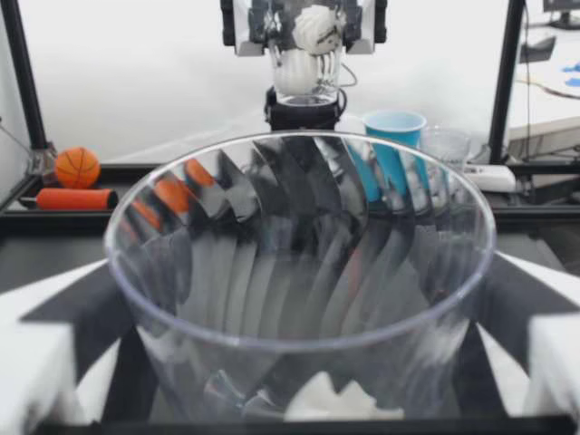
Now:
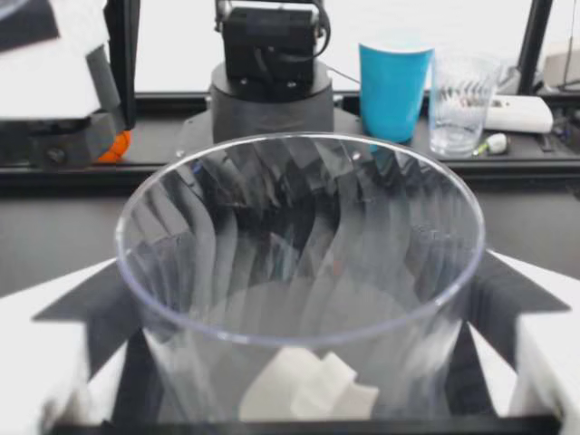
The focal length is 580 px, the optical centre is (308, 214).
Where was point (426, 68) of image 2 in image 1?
[415, 143]
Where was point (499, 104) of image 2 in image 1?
[475, 171]
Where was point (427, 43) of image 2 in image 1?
[416, 124]
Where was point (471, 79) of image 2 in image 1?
[448, 150]
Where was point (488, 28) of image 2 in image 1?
[466, 116]
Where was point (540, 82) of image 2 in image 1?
[507, 155]
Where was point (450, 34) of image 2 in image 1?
[438, 121]
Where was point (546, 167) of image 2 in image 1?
[506, 213]
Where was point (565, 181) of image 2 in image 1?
[521, 224]
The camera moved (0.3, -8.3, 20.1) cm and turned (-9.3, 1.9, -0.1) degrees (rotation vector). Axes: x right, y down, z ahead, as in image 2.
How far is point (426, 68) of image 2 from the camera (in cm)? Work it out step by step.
In image 1: (415, 143)
Lens distortion: small
Corrected for the turn = (415, 143) rotated by (9.3, -1.9, 0.1) degrees = (399, 45)
Disparity in x = 399 - 426 = -27 px
Pixels from centre = 399 - 308 = 91 px
Depth = (focal length * move right - pixels from centre * move ahead) / disparity = (580 * 0.3 - 91 * 20.1) / (-27) = (174 - 1829.1) / (-27) = -1655.1 / (-27) = 61.3 cm
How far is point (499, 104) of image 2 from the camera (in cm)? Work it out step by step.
In image 1: (475, 171)
Lens distortion: small
Corrected for the turn = (475, 171) rotated by (9.3, -1.9, 0.1) degrees = (458, 75)
Disparity in x = 458 - 499 = -41 px
Pixels from centre = 458 - 308 = 150 px
Depth = (focal length * move right - pixels from centre * move ahead) / disparity = (580 * 0.3 - 150 * 20.1) / (-41) = (174 - 3015) / (-41) = -2841 / (-41) = 69.3 cm
